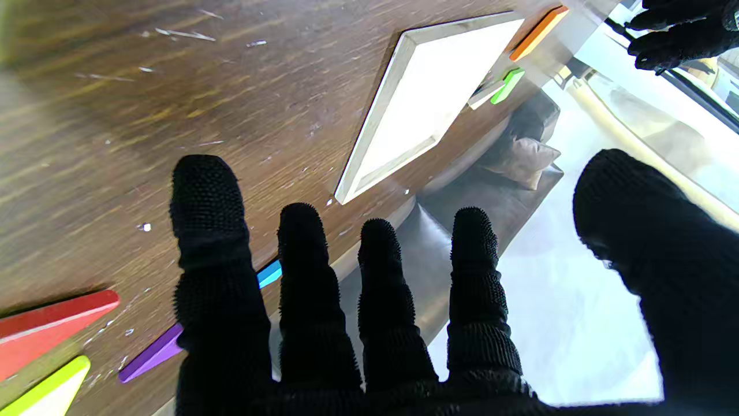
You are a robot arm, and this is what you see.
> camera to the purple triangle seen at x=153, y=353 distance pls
~24.0 centimeters.
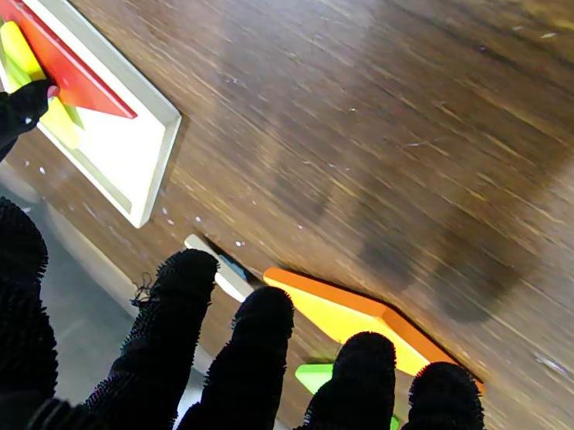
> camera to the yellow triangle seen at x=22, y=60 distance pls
~22.9 centimeters.
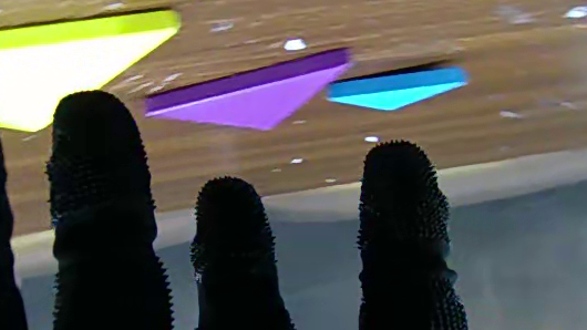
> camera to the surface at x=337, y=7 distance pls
~23.1 centimeters.
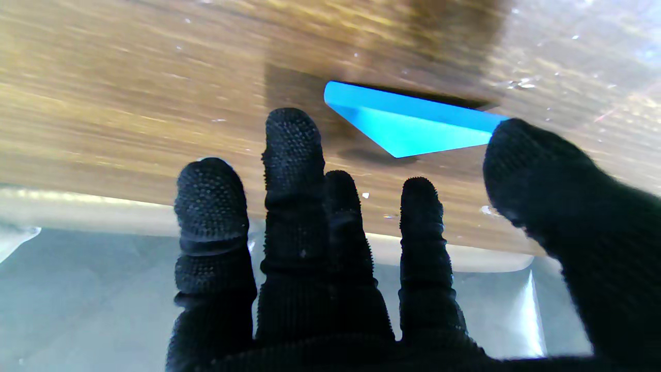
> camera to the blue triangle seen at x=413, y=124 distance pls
~10.1 centimeters.
